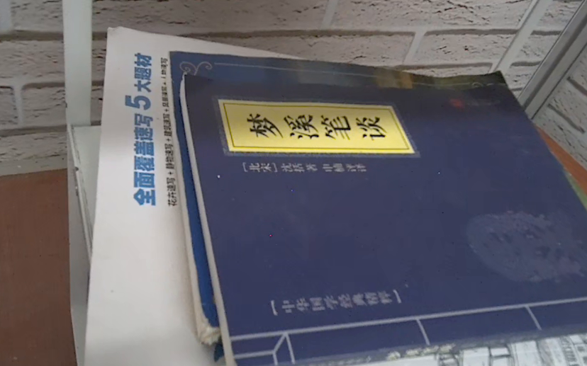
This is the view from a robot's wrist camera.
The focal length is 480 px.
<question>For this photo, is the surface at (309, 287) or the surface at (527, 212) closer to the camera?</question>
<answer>The surface at (309, 287) is closer.</answer>
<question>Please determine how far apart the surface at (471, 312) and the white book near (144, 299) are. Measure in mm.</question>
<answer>117mm</answer>
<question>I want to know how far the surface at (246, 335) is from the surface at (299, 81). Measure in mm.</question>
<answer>Around 129mm.</answer>
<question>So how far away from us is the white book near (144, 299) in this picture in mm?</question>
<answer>It's about 159mm away.</answer>
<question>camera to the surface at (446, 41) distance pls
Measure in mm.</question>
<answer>That's 594mm.</answer>
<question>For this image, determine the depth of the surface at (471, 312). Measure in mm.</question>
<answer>181mm or so.</answer>
